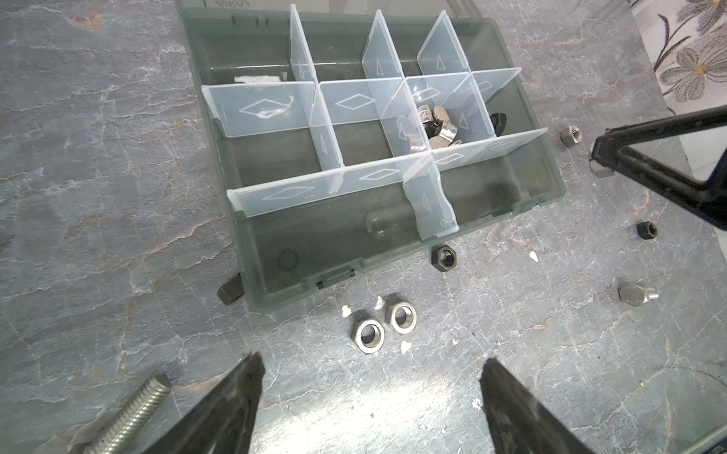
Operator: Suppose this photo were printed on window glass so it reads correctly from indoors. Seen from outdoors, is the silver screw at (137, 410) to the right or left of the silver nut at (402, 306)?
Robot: Right
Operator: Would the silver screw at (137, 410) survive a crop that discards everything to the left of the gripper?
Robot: No
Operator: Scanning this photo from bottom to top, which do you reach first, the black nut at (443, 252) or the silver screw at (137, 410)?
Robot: The silver screw
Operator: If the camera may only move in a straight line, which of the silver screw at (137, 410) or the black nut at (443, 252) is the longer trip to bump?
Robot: The black nut
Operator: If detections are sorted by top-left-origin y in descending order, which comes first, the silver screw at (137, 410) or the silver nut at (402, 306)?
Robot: The silver screw
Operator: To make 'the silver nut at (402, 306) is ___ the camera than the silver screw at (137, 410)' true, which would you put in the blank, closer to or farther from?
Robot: Farther from
